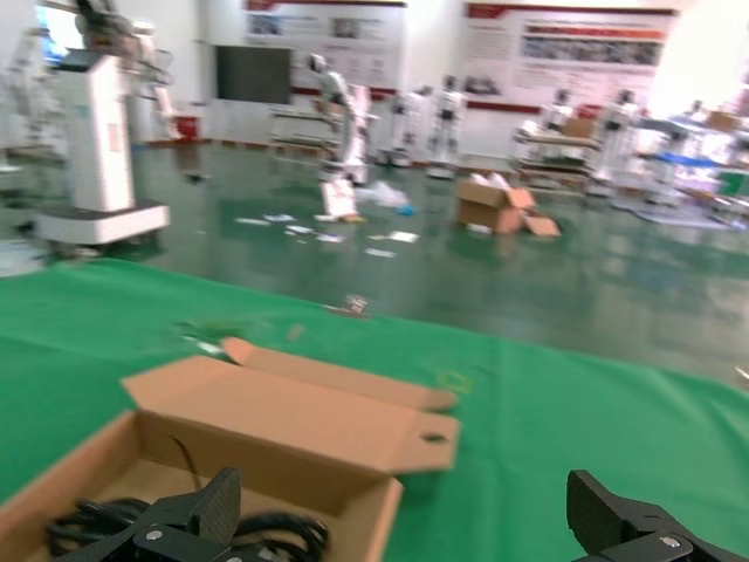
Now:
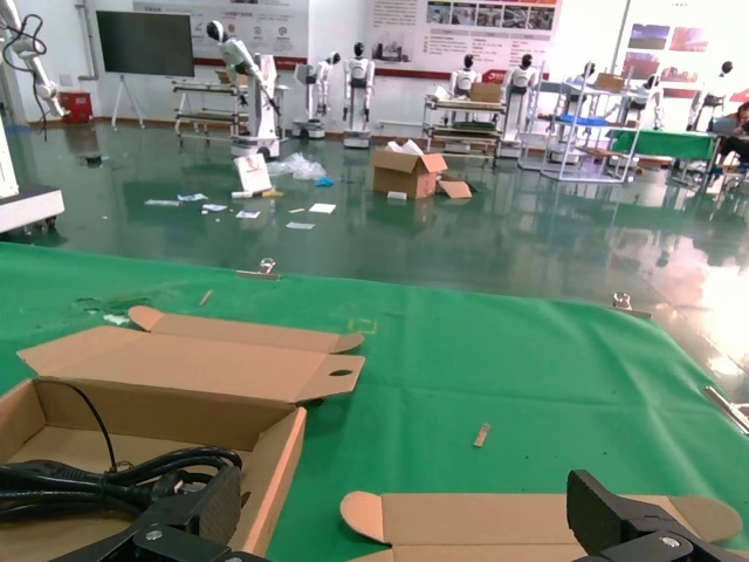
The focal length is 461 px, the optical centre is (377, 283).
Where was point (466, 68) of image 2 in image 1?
[558, 102]
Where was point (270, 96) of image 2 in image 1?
[360, 125]
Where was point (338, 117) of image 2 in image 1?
[425, 147]
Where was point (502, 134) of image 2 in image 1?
[594, 171]
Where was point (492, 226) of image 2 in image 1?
[576, 266]
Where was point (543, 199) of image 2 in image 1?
[636, 242]
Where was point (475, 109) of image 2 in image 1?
[566, 144]
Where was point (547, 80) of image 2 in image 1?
[646, 116]
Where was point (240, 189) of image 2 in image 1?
[324, 212]
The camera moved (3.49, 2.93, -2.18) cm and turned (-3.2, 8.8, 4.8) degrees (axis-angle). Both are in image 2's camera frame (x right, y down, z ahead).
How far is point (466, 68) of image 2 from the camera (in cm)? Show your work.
Same point in image 1: (558, 102)
Lens distortion: small
Without the rotation = (558, 102) rotated by (3.2, -8.8, -4.8) degrees = (468, 69)
Parallax in x = 468 − 466 = 2 px, too small to triangulate
Depth by eye ≈ 547.9 cm
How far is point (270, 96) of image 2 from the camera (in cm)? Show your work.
Same point in image 1: (360, 125)
Lens distortion: small
Without the rotation = (360, 125) rotated by (3.2, -8.8, -4.8) degrees = (272, 97)
Parallax in x = 272 − 270 = 2 px, too small to triangulate
Depth by eye ≈ 475.5 cm
